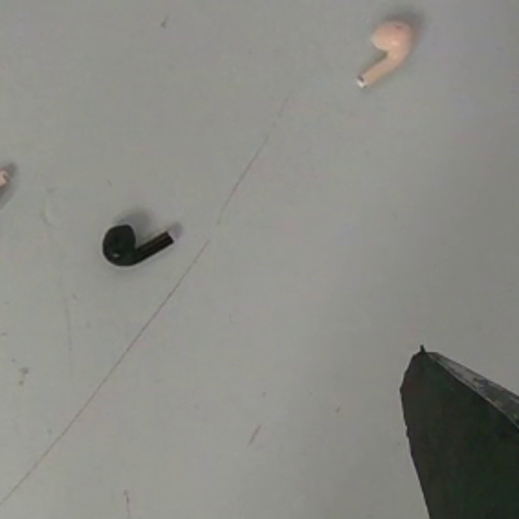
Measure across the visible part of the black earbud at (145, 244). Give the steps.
True span ≈ 3.0 cm
Edges: (103, 244), (171, 244)
Span in pixels = 171 - 103 = 68 px
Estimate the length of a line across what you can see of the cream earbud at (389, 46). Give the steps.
True span ≈ 2.6 cm
Edges: (380, 78), (398, 21)
Span in pixels = sqrt((398 - 380)^2 + (78 - 21)^2) = 60 px
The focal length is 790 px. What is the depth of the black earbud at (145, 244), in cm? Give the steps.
Depth = focal length * true span / span in pixels = 790 * 3.0 / 68 = 34.9 cm
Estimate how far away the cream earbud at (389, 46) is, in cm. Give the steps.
Depth = focal length * true span / span in pixels = 790 * 2.6 / 60 = 34.2 cm
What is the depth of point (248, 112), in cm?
35.3
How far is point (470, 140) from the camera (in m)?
0.35
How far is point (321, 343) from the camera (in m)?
0.35
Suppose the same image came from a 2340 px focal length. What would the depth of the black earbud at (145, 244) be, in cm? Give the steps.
Depth = focal length * true span / span in pixels = 2340 * 3.0 / 68 = 103.2 cm
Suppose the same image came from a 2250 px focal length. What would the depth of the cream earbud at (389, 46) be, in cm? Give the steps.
Depth = focal length * true span / span in pixels = 2250 * 2.6 / 60 = 97.5 cm
